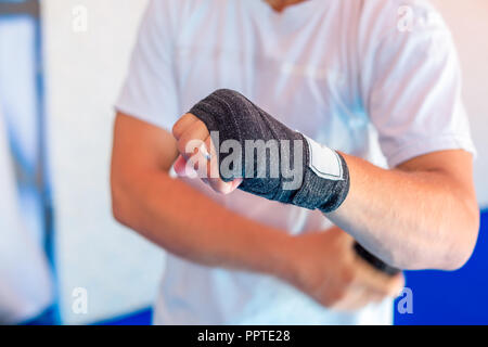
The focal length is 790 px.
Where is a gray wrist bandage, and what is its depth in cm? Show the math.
Location: (271, 154)
Endpoints: (195, 105), (343, 201)
Size in pixels = sqrt((343 - 195)^2 + (201 - 105)^2) = 176 px
Real size ≈ 18.0 cm
Distance = focal length * real size / size in pixels = 790 * 18.0 / 176 = 80.8 cm
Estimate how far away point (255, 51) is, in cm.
112.7
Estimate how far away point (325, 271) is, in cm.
113.2
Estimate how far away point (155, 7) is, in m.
1.14
